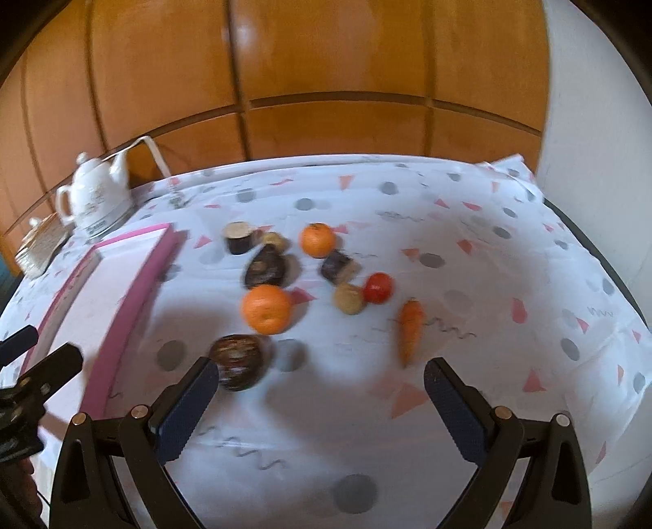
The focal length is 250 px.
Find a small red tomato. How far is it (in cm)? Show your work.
Pixel: (379, 287)
Opposite edges: (374, 303), (382, 272)
Size in the image = √((382 − 374)² + (303 − 272)²) = 32 px
Real size ≈ 2.8 cm
Distance from the camera = focal length × real size ÷ size in the image = 250 × 2.8 ÷ 32 = 21.9 cm
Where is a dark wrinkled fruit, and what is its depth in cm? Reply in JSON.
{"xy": [238, 359], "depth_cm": 16.1}
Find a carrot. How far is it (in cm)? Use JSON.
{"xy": [410, 316], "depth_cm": 19.4}
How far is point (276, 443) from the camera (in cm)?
13.6
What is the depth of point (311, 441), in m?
0.137
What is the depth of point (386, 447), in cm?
13.0
